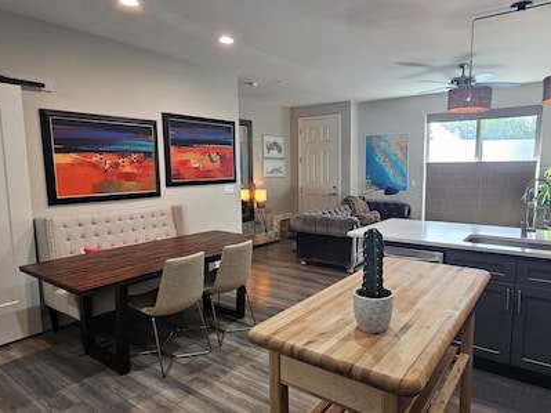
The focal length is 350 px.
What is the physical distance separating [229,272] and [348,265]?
2321 mm

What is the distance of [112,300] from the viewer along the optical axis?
3.18 metres

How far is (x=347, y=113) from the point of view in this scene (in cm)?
687

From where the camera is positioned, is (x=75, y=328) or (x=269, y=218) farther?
(x=269, y=218)

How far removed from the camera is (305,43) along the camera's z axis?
11.8 feet

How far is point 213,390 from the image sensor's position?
7.82ft

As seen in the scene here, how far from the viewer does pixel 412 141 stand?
6.31m

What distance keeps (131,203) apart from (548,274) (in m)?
3.86

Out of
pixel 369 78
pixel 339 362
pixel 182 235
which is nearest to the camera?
pixel 339 362

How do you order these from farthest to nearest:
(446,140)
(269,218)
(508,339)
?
(269,218) → (446,140) → (508,339)

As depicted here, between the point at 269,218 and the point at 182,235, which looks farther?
the point at 269,218

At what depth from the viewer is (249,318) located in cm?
347

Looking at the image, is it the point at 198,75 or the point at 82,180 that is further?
the point at 198,75

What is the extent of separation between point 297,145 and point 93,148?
4556mm

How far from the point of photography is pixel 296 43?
11.9 feet

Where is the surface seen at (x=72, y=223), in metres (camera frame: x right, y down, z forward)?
(-1.82, 0.15, 3.48)

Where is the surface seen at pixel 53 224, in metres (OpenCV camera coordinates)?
(-1.90, 0.16, 3.33)

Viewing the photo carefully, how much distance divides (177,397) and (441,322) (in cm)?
189

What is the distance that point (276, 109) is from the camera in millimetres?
7353

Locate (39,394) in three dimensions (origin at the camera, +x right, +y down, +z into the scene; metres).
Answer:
(-1.48, 1.21, 2.47)

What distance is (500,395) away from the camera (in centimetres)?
204

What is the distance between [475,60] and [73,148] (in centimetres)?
449

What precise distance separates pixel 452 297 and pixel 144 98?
12.5ft
